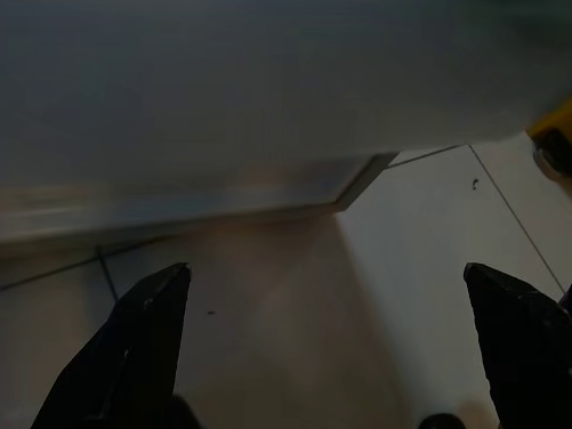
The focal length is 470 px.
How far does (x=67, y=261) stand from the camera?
1.654ft

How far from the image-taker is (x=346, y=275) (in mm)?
622

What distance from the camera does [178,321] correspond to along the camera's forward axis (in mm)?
105

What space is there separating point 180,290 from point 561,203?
90.2 centimetres

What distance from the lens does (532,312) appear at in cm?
8.1

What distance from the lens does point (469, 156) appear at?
2.689 feet

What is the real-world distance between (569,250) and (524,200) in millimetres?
115

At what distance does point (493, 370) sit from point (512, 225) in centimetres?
76.2

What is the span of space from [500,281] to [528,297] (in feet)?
0.034

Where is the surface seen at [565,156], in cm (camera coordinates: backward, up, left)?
(-86.0, 10.8, -52.6)

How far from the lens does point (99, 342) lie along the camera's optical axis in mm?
80

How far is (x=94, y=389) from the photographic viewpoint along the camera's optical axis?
7.1cm

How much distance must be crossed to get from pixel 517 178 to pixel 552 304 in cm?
83.8

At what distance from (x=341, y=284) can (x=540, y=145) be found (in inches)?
21.39

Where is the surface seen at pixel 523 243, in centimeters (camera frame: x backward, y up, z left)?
(-76.5, -4.9, -39.9)

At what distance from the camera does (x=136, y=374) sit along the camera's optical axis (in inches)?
3.01

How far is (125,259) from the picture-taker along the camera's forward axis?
0.524 meters

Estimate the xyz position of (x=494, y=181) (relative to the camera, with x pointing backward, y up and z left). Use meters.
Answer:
(-0.809, 0.057, -0.367)
